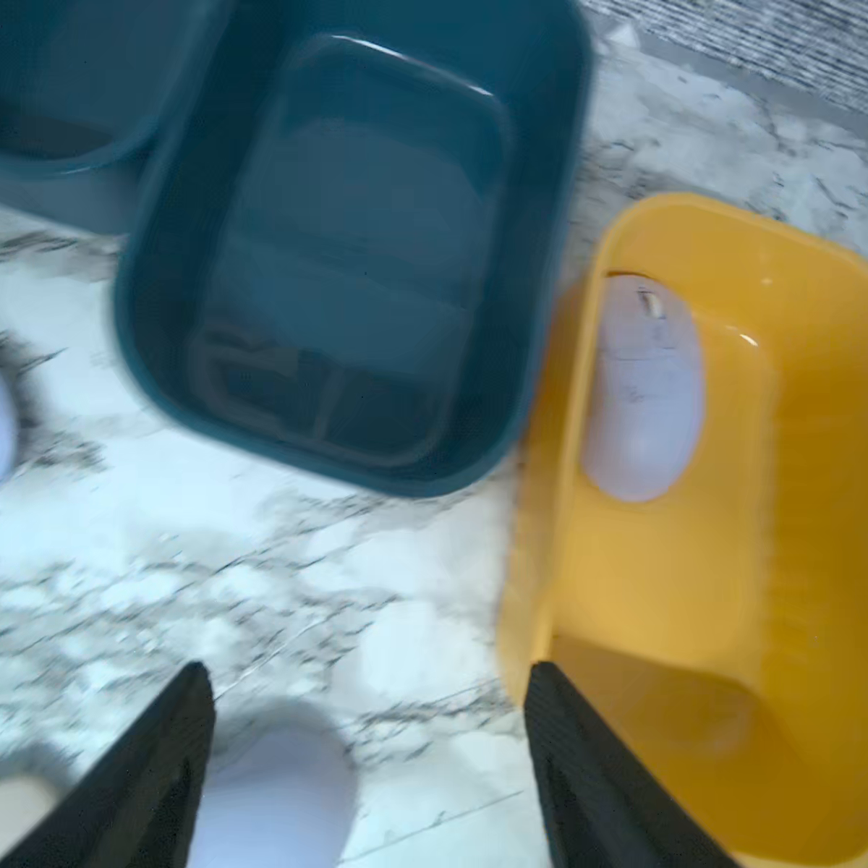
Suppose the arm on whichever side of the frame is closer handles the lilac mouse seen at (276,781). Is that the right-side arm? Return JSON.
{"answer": "no"}

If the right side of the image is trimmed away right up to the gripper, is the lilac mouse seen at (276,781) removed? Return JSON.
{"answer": "no"}

